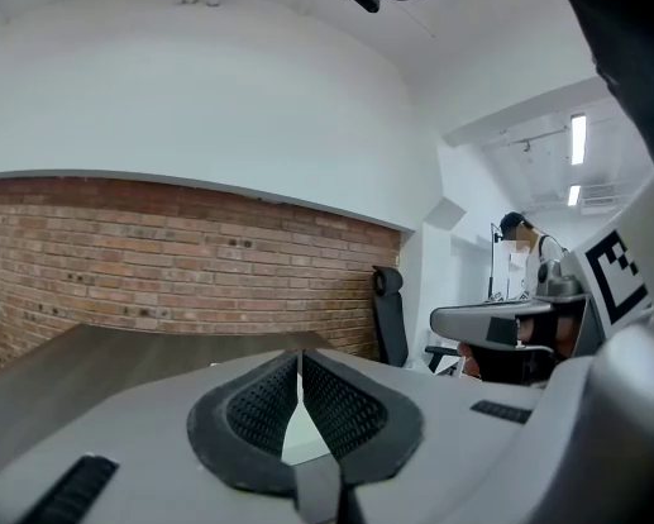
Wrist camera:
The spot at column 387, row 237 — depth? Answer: Approximately 1.34 meters
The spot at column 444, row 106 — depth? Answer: Approximately 1.14 meters
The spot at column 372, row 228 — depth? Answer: Approximately 1.26 meters
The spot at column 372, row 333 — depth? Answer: Approximately 1.28 meters
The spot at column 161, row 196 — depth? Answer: Approximately 0.63 meters
